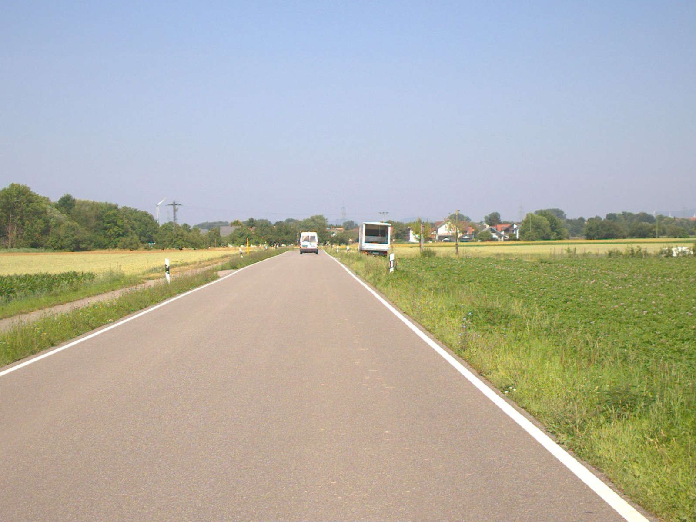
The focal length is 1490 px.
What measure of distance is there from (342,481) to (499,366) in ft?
26.1

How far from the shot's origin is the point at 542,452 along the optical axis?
10.7 metres

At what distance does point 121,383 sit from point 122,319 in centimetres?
1373

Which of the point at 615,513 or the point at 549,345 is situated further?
the point at 549,345

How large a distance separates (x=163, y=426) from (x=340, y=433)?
1.58m

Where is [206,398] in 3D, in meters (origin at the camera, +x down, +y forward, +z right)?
(1.30, 14.17, -1.35)

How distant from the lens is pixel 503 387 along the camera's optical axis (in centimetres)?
1531

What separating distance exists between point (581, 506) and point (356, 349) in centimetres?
1180

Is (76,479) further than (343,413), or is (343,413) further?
(343,413)

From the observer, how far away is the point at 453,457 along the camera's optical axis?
10534mm

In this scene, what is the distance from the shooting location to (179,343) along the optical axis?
876 inches

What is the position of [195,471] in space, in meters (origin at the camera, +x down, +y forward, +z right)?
(1.34, 9.54, -0.98)

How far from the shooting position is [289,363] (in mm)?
17894

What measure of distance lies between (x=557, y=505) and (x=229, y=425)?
13.3 ft

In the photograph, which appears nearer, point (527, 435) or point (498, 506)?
point (498, 506)

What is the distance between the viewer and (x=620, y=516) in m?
8.26

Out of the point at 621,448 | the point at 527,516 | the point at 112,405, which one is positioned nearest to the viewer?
the point at 527,516

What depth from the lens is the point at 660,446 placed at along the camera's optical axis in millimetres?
10177

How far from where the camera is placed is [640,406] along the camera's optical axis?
36.9ft

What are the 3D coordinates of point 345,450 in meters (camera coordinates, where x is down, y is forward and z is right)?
(1.35, 10.72, -0.02)

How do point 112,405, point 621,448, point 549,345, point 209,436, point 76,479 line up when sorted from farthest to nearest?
point 549,345 → point 112,405 → point 209,436 → point 621,448 → point 76,479

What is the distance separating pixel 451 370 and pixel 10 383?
5026 millimetres

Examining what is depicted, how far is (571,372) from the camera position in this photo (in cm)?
1451
